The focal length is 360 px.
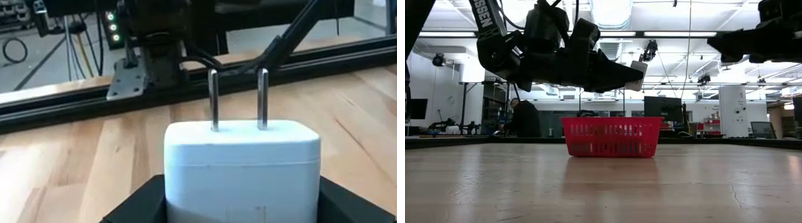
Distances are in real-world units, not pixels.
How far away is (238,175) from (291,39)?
419mm

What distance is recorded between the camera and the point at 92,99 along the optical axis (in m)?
0.50

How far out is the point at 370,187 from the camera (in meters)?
0.28

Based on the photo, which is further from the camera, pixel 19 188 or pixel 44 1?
pixel 44 1

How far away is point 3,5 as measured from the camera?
15.564ft

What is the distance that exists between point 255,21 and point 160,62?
332mm

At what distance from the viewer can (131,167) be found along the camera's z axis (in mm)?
359

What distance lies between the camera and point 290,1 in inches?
27.73

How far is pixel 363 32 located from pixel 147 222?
627mm

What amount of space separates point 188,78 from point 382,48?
28.4 cm

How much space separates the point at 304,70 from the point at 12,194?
0.38 metres

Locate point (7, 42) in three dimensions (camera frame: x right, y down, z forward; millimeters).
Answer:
(-2405, -868, 4565)

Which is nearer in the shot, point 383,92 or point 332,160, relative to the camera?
point 332,160

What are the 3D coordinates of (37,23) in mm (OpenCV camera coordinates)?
(-378, -207, 857)

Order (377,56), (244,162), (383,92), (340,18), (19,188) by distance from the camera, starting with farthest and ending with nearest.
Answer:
1. (340,18)
2. (377,56)
3. (383,92)
4. (19,188)
5. (244,162)

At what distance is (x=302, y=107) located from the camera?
422 millimetres

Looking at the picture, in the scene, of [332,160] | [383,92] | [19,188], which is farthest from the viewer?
[383,92]

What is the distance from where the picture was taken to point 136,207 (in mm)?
80

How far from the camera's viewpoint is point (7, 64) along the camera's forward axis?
4.00m

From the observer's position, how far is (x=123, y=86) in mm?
505

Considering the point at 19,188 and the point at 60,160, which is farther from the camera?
the point at 60,160

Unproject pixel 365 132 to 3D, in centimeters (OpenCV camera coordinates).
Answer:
(16.9, 2.1, 35.3)

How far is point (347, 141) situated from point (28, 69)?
3.82 meters
